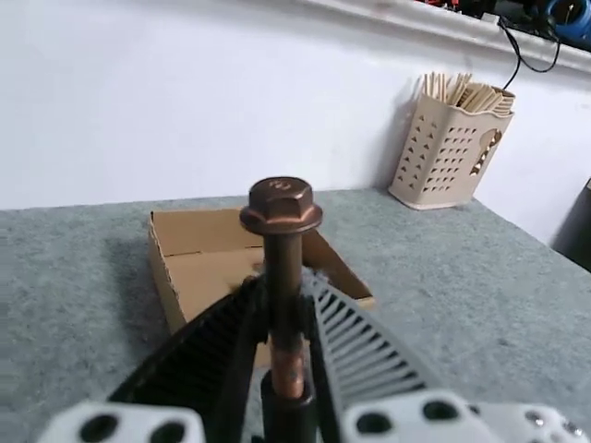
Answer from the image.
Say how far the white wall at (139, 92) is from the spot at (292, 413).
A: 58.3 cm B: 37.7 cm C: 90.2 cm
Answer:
B
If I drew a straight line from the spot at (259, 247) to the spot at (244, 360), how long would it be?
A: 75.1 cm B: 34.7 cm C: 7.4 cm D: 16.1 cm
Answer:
B
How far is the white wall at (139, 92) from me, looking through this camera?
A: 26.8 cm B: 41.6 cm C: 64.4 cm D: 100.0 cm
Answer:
B
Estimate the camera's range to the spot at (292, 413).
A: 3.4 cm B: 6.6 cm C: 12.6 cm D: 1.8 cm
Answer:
C
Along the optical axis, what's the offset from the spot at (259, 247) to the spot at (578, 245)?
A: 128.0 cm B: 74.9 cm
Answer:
B
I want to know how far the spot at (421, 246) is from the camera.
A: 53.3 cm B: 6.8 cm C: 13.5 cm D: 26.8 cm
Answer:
A
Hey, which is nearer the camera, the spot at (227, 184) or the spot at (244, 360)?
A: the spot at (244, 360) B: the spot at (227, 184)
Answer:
A
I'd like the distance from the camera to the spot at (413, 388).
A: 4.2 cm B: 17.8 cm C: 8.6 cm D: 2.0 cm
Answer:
C
